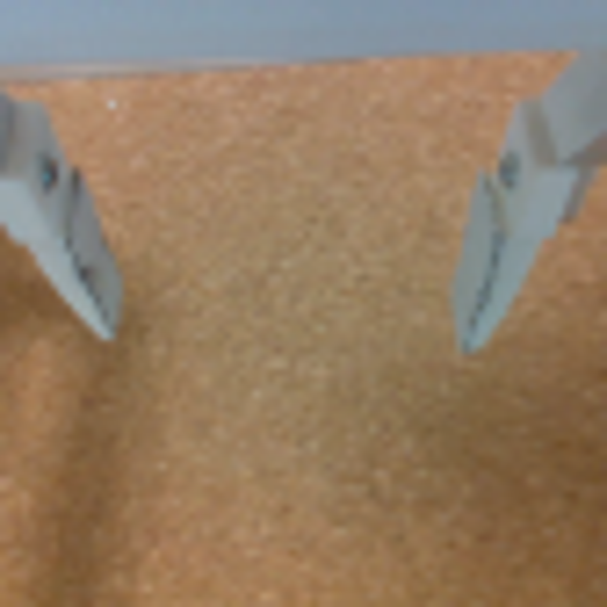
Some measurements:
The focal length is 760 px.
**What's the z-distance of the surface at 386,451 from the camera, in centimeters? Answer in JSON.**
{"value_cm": 36.3}

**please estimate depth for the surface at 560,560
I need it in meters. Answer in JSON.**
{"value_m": 0.334}

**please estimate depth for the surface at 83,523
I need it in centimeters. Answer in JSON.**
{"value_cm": 36.9}

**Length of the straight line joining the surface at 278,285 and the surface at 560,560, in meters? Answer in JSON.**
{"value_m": 0.189}

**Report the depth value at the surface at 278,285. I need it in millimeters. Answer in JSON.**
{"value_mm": 406}

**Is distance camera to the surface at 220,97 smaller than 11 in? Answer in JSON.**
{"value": false}

